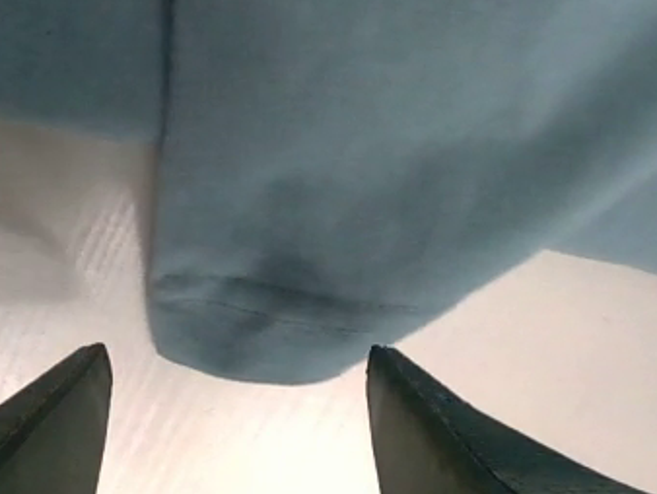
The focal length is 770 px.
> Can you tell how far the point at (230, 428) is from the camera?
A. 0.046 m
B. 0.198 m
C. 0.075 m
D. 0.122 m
B
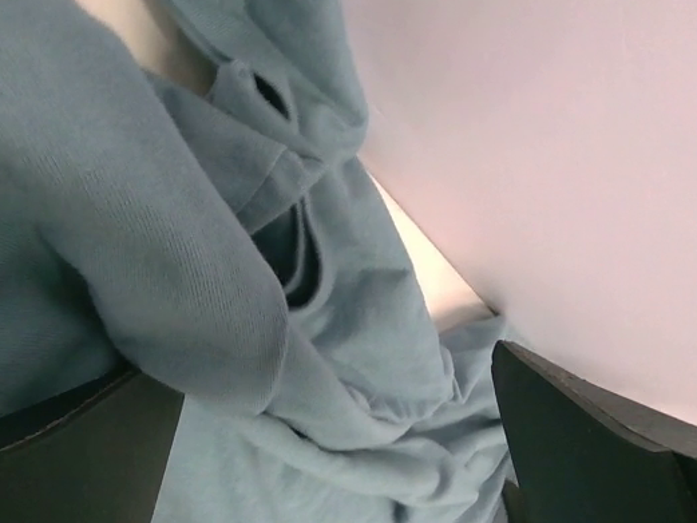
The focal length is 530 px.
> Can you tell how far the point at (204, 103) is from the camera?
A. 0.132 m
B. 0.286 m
A
